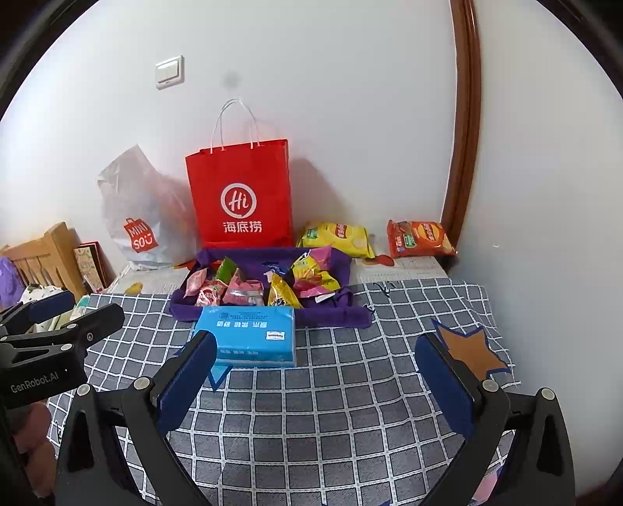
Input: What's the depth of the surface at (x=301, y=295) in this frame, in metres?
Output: around 0.445 metres
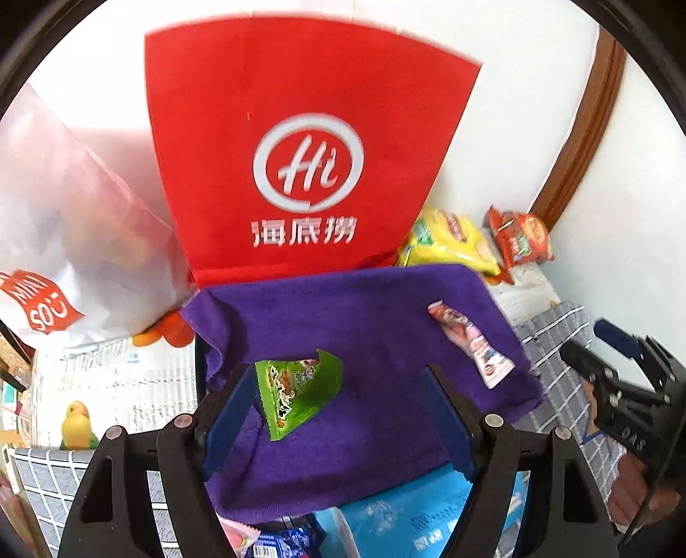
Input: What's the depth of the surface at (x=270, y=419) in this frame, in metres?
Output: around 0.201 metres
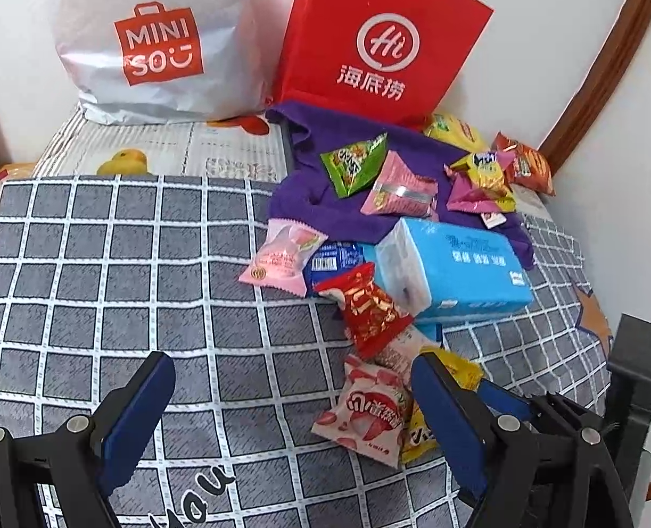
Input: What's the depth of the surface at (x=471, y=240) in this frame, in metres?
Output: around 0.295 metres
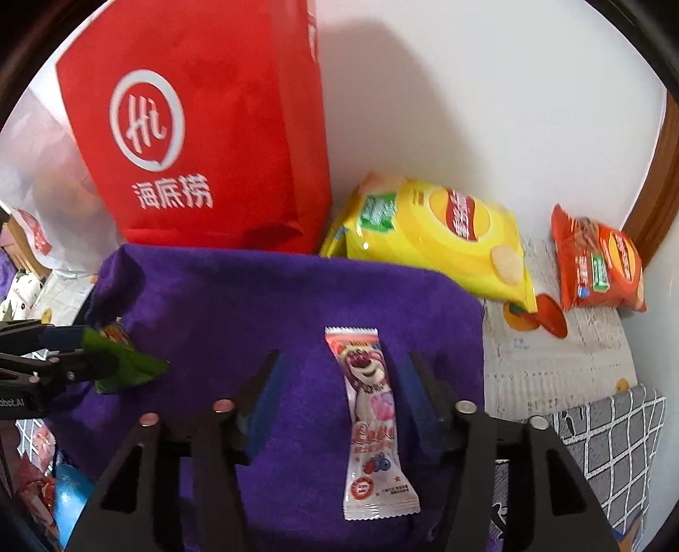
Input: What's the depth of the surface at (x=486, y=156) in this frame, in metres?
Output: around 0.217 metres
